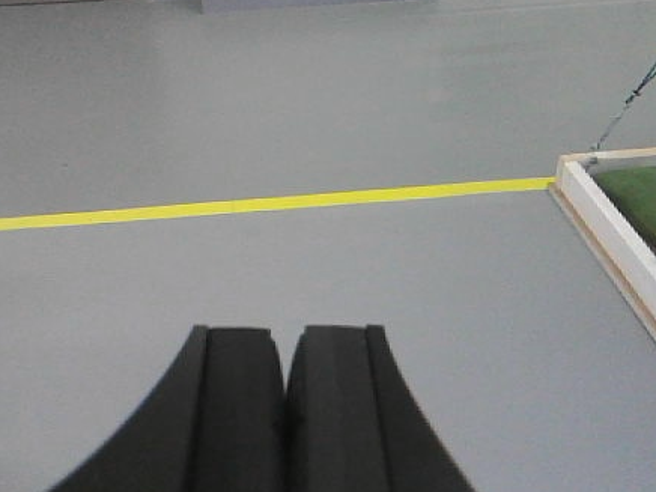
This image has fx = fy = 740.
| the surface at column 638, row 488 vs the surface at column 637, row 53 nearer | The surface at column 638, row 488 |
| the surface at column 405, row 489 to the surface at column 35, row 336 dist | 1.44 m |
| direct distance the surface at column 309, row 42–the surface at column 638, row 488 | 1.87 m |
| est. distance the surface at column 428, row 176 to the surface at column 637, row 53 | 1.05 m |
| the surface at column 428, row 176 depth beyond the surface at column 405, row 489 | 1.75 m |
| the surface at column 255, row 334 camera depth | 0.14 m |
